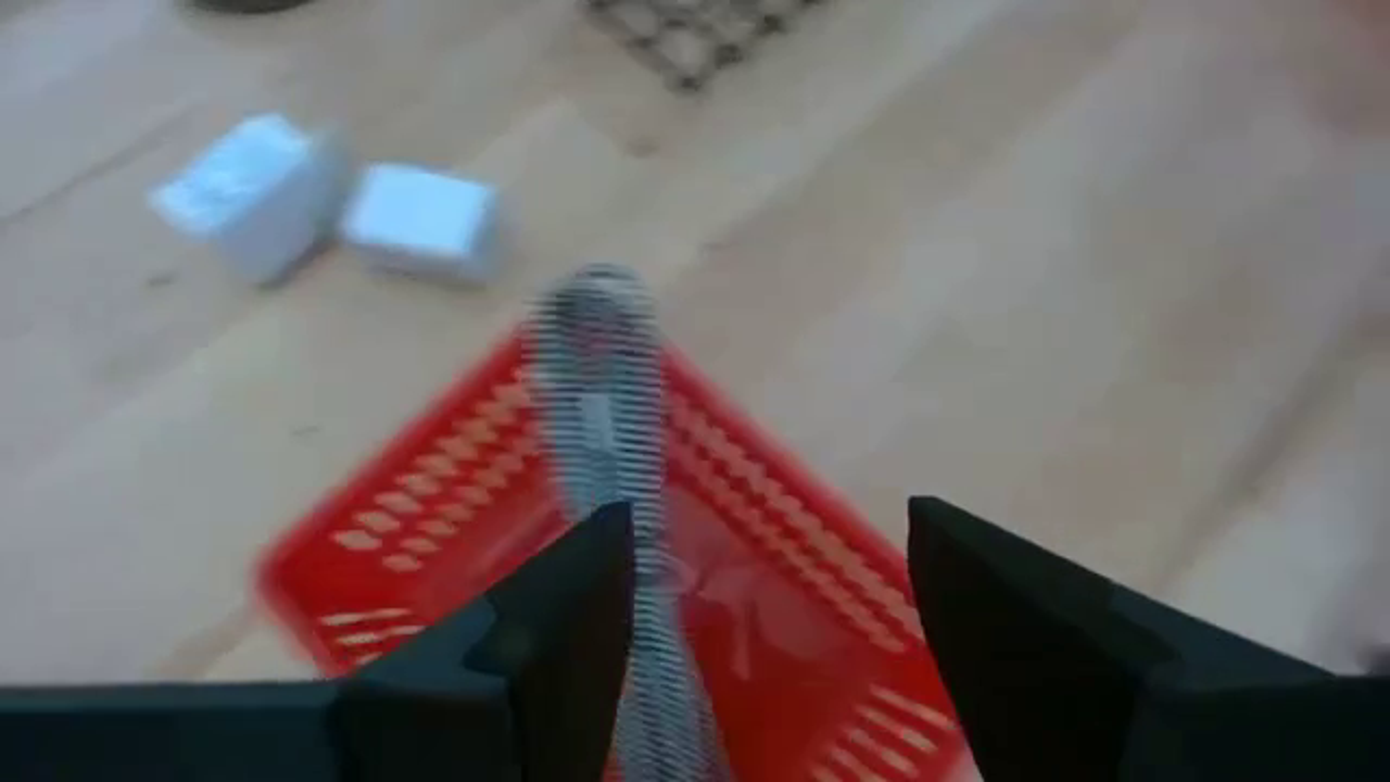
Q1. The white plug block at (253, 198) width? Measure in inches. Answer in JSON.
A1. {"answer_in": 1.9}

